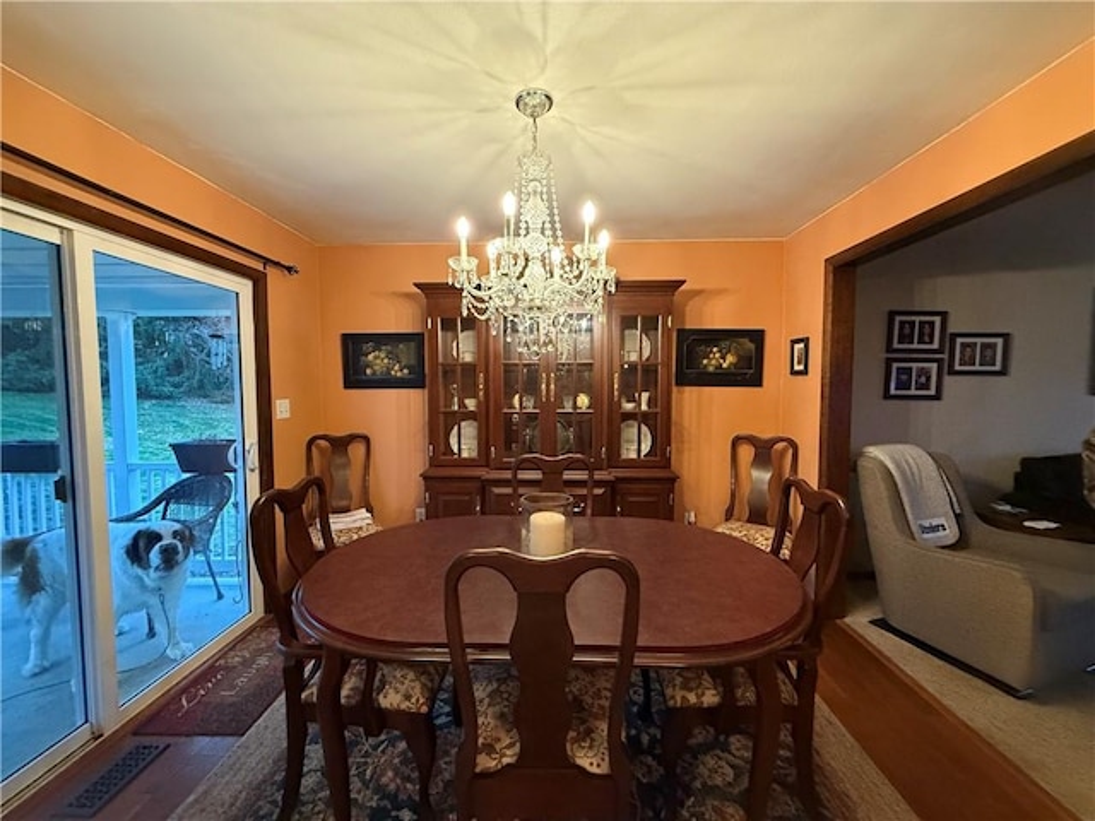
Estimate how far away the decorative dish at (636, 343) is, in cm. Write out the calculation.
Opposite edges: (635, 329), (635, 361)
Real size ≈ 22.0 cm
Size in the image = 361 − 329 = 32 px
Focal length ≈ 510 px
Distance = focal length × real size ÷ size in the image = 510 × 22.0 ÷ 32 = 350.6 cm
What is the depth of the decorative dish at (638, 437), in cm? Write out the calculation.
Opposite edges: (634, 420), (634, 459)
Real size ≈ 26.5 cm
Size in the image = 459 − 420 = 39 px
Distance = focal length × real size ÷ size in the image = 510 × 26.5 ÷ 39 = 346.5 cm
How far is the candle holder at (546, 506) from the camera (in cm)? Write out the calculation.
Opposite edges: (545, 492), (545, 556)
Real size ≈ 19.6 cm
Size in the image = 556 − 492 = 64 px
Distance = focal length × real size ÷ size in the image = 510 × 19.6 ÷ 64 = 156.2 cm
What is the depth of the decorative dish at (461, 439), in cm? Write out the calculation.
Opposite edges: (464, 419), (464, 458)
Real size ≈ 26.9 cm
Size in the image = 458 − 419 = 39 px
Distance = focal length × real size ÷ size in the image = 510 × 26.9 ÷ 39 = 351.8 cm
